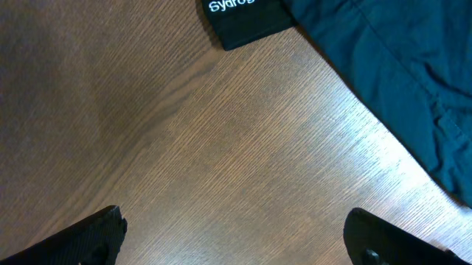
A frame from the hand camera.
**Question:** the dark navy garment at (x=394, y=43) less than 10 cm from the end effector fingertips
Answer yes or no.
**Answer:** No

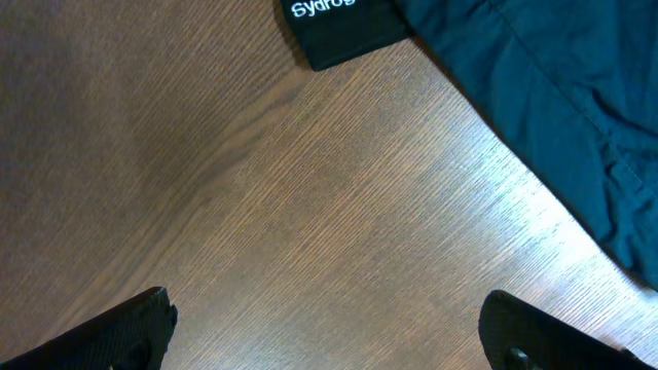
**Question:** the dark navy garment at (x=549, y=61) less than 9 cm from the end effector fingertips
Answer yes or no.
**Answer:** No

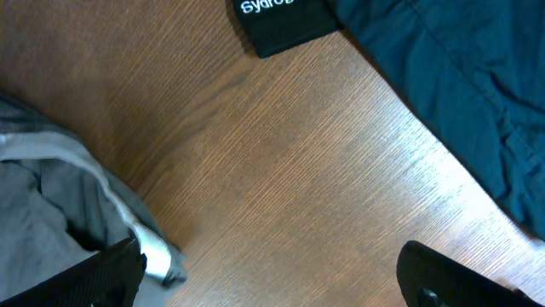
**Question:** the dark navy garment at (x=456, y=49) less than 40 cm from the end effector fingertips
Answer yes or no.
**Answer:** Yes

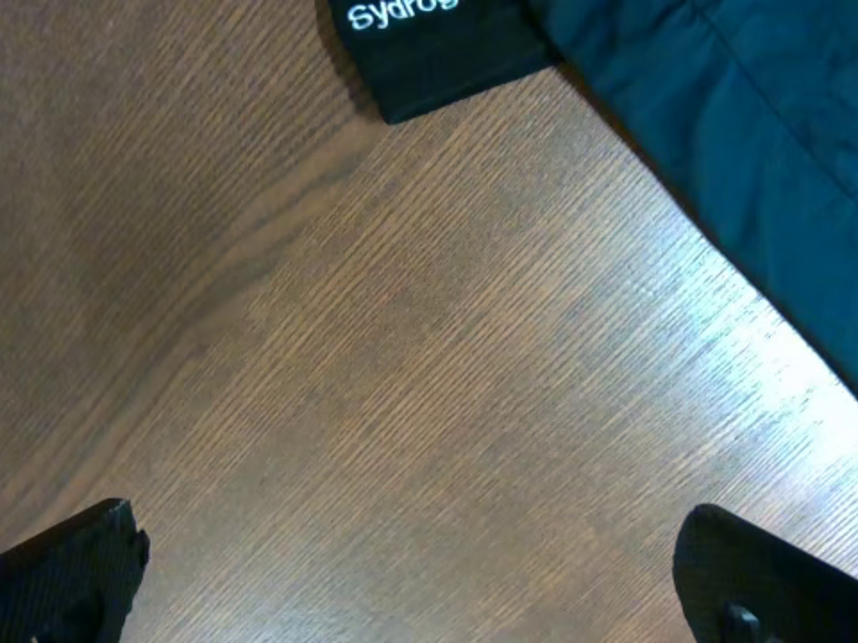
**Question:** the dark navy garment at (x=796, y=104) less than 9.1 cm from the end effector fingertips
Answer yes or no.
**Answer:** No

